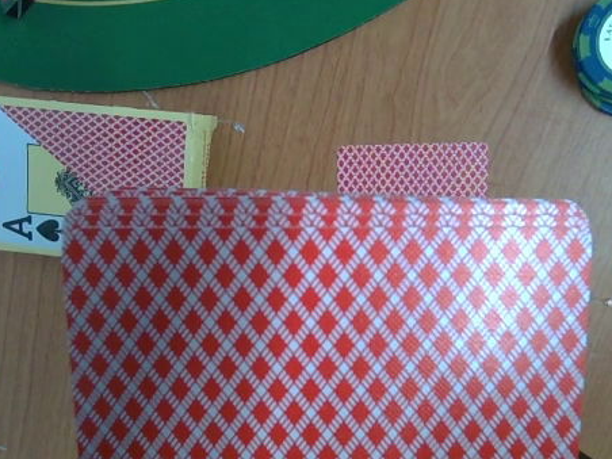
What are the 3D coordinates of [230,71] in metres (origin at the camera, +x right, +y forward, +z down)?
(-0.031, 0.228, -0.066)

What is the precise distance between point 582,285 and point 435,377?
21mm

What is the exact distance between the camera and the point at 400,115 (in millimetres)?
222

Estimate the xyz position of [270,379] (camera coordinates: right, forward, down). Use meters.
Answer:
(-0.004, 0.061, 0.018)

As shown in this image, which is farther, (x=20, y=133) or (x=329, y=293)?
(x=20, y=133)

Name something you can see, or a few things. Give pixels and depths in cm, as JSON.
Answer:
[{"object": "card box", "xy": [88, 169], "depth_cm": 22.2}, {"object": "face-down card", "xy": [413, 169], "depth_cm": 22.3}, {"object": "deck", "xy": [325, 400], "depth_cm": 6.1}, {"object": "bench", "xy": [508, 88], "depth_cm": 21.5}]

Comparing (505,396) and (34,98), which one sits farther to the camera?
(34,98)

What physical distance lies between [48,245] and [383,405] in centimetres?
20.6

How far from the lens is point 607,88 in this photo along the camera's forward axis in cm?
19.8

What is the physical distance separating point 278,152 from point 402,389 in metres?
0.179

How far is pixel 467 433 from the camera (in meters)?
0.062

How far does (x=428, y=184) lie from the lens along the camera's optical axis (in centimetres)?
22.3

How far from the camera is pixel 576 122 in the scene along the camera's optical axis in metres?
0.213

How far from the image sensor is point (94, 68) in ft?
0.774

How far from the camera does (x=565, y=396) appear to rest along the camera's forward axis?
0.062 metres

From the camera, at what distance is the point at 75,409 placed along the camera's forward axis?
62mm

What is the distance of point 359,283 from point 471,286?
1.3 centimetres

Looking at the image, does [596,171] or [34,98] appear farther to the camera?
[34,98]
